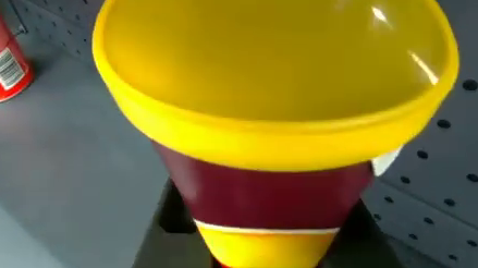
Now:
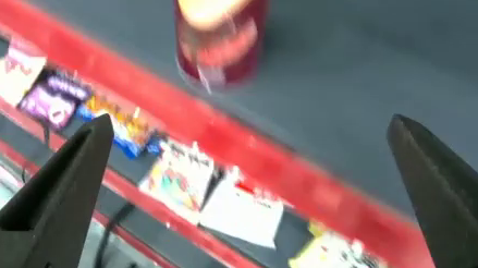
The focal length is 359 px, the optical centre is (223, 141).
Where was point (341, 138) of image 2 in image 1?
out of view
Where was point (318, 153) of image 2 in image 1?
out of view
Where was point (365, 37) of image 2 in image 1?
out of view
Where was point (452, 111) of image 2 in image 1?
out of view
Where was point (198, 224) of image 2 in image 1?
out of view
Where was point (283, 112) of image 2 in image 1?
out of view
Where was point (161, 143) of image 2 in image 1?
out of view
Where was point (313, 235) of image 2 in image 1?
out of view
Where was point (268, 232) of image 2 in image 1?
out of view
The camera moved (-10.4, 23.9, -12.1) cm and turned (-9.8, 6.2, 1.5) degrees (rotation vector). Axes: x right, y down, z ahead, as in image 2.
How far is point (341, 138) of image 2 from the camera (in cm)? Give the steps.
Same point in image 1: out of view, so can't triangulate
Estimated depth ≈ 26.3 cm
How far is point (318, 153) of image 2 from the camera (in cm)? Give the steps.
Same point in image 1: out of view, so can't triangulate
Estimated depth ≈ 25.4 cm
